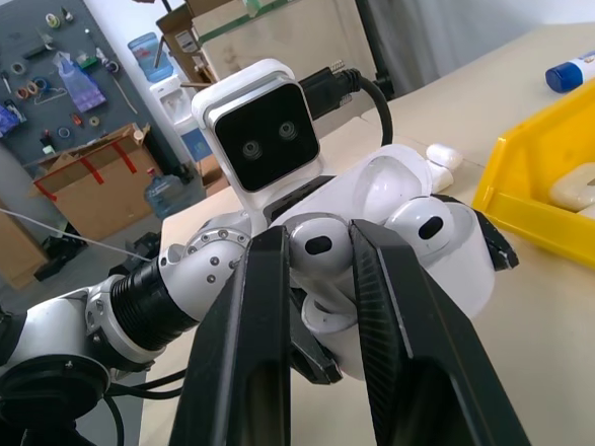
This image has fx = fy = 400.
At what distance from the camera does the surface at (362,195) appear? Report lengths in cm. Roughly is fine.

That's 12 cm.

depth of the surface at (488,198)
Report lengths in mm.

Its depth is about 310 mm.

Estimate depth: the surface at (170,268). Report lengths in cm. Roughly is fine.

Roughly 24 cm.

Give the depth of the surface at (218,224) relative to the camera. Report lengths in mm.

Close to 252 mm.

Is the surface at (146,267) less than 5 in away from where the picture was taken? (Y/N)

N

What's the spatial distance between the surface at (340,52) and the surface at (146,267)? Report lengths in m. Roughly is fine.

About 0.92 m apart.

